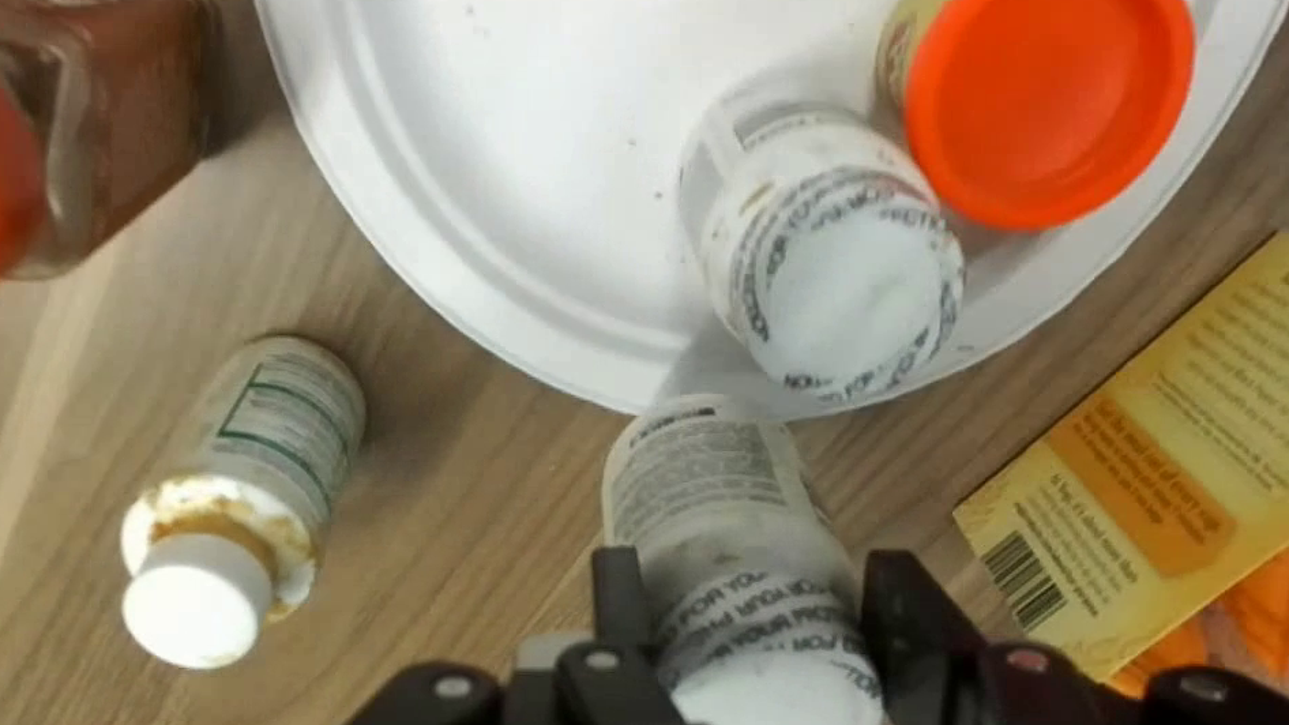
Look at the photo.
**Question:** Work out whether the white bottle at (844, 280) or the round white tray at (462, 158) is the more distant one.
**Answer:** round white tray

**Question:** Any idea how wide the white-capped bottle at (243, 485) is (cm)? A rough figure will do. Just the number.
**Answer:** 3

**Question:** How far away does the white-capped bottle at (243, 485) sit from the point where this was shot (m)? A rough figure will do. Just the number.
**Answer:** 0.21

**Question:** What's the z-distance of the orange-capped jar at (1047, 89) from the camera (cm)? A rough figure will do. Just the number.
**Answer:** 19

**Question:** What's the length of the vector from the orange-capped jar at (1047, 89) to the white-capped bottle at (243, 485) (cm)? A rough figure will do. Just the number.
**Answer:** 17

